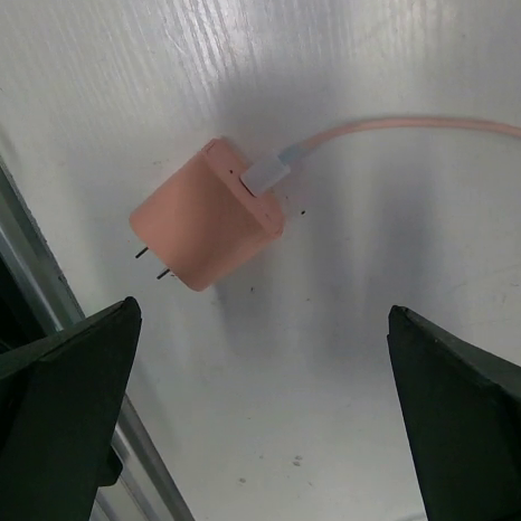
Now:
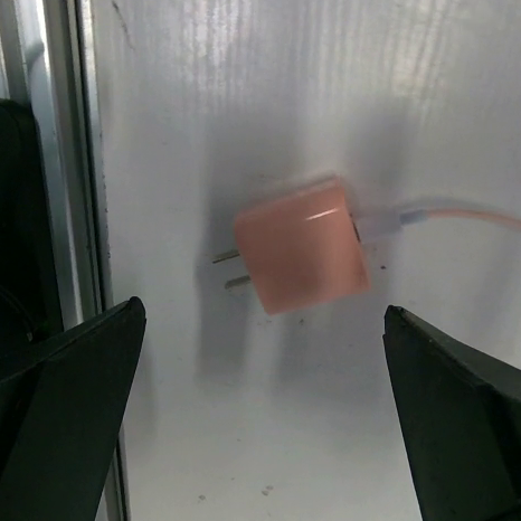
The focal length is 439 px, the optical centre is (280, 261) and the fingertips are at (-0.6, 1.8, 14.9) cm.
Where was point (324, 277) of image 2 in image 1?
[223, 241]
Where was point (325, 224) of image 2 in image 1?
[203, 190]
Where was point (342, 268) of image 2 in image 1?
[238, 226]
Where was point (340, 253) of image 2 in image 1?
[230, 213]
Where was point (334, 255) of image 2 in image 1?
[225, 217]
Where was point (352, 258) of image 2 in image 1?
[244, 213]
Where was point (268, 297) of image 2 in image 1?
[187, 276]
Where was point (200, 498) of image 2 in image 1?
[241, 481]
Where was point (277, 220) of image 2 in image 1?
[162, 202]
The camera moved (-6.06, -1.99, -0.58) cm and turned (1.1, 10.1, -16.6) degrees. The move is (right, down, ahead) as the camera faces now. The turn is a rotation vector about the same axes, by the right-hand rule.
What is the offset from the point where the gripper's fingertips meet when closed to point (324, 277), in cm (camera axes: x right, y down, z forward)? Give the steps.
In image 1: (223, 241)
Lens distortion: small
Corrected for the turn = (223, 241) rotated by (-1.1, -10.1, 16.6) degrees = (150, 221)
Parallax in x = 150 − 324 = -174 px
Pixels from centre = 150 − 280 = -130 px
Depth = (focal length × move right − pixels from centre × move ahead) / parallax = (439 × (-6.06) − (-130) × (-0.58)) / (-174) = (-2660.34 − 75.4) / (-174) = -2735.74 / (-174) = 15.7 cm
Right of the camera = (x − centre x) × depth / focal length = (324 − 280) × 15.7 / 439 = 1.6 cm
Down from the camera = (y − centre y) × depth / focal length = (277 − 261) × 15.7 / 439 = 0.6 cm
From the fingertips = (right, down, depth) − fingertips = (1.6, 0.6, 15.7) − (-0.6, 1.8, 14.9) = (2.2, -1.2, 0.8) cm
Between the fingers? maybe
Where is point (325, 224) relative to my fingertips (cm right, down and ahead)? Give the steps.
In image 1: (203, 190)
Lens distortion: small
Corrected for the turn = (203, 190) rotated by (-1.1, -10.1, 16.6) degrees = (145, 164)
Parallax in x = 145 − 325 = -180 px
Pixels from centre = 145 − 280 = -135 px
Depth = (focal length × move right − pixels from centre × move ahead) / parallax = (439 × (-6.06) − (-135) × (-0.58)) / (-180) = (-2660.34 − 78.3) / (-180) = -2738.64 / (-180) = 15.2 cm
Right of the camera = (x − centre x) × depth / focal length = (325 − 280) × 15.2 / 439 = 1.6 cm
Down from the camera = (y − centre y) × depth / focal length = (224 − 261) × 15.2 / 439 = -1.3 cm
From the fingertips = (right, down, depth) − fingertips = (1.6, -1.3, 15.2) − (-0.6, 1.8, 14.9) = (2.2, -3.1, 0.3) cm
Between the fingers? no
